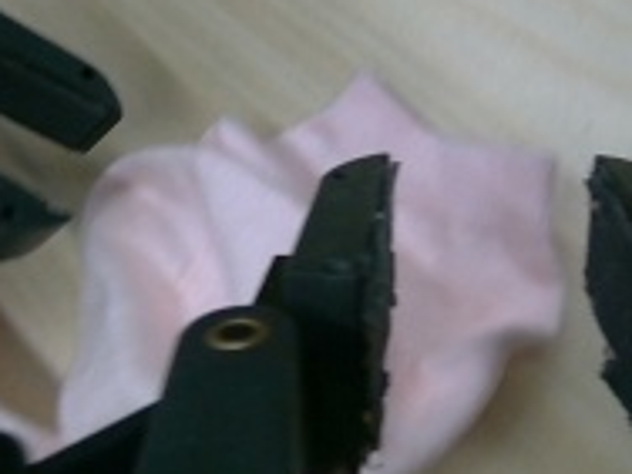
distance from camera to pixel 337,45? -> Around 0.189 m.
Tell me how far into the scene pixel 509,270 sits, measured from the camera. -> Around 0.151 m.
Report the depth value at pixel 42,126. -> Around 0.176 m.
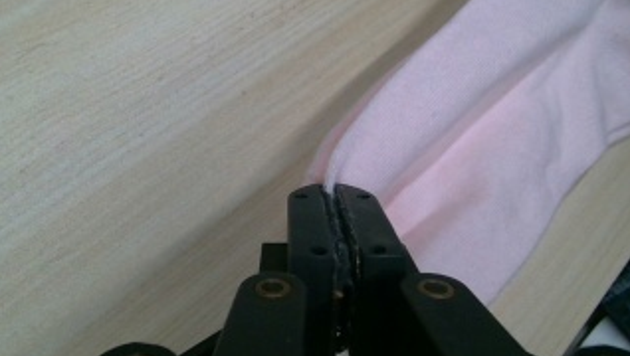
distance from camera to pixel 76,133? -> Around 0.118 m.
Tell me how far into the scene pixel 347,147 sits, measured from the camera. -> Around 0.113 m.
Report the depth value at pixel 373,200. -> Around 0.096 m.
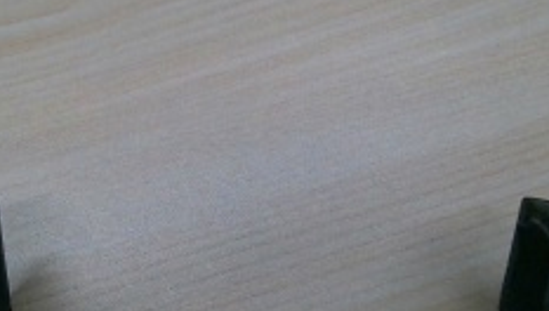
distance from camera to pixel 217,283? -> Around 0.097 m.
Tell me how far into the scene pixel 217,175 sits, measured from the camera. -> Around 0.108 m.
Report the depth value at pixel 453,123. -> Around 0.121 m.
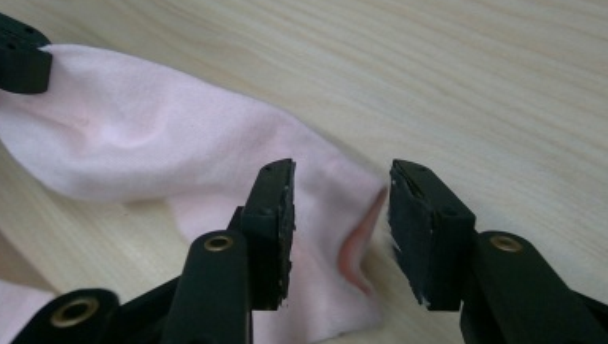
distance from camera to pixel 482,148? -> Around 0.145 m.
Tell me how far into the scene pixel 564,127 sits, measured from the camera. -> Around 0.140 m.
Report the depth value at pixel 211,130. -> Around 0.129 m.
